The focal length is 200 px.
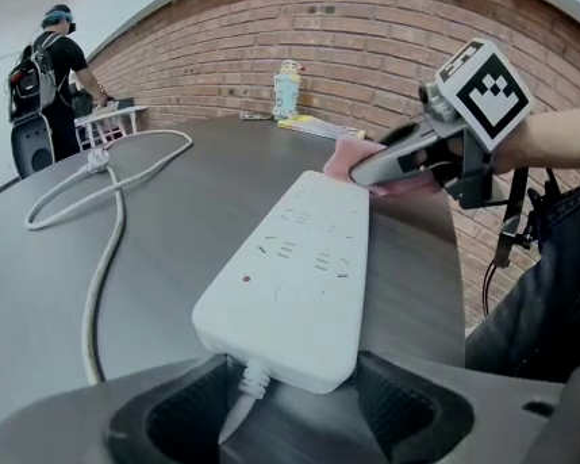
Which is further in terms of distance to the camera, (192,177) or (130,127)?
(130,127)

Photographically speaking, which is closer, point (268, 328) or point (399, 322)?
point (268, 328)

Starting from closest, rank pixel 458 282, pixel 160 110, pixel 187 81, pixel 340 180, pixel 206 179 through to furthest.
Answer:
pixel 458 282 → pixel 340 180 → pixel 206 179 → pixel 187 81 → pixel 160 110

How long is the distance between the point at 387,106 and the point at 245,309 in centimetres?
80.6

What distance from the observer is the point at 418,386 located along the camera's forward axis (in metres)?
0.047

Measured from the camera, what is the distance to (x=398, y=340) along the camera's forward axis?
0.117 metres

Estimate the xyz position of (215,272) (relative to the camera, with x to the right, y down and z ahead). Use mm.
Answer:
(-57, 30, 148)

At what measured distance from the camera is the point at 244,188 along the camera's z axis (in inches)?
10.28

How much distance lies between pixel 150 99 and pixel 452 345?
2.044 meters

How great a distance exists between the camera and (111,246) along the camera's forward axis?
14.7 centimetres

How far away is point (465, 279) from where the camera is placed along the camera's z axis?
680 mm

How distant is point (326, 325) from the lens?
93mm

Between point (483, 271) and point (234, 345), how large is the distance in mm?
967

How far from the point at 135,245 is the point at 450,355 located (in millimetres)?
271

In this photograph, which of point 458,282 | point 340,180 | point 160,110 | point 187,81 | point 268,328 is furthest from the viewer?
point 160,110

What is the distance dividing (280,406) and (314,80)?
0.938 m

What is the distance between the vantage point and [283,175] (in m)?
0.310

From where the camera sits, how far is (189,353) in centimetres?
9.8

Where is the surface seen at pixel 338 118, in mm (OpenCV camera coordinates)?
(185, -444, 742)

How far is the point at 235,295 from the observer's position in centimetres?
10.0

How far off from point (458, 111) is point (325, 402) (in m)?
0.234

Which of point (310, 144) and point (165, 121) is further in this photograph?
point (165, 121)

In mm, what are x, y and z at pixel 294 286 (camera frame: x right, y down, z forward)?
(2, 30, 110)
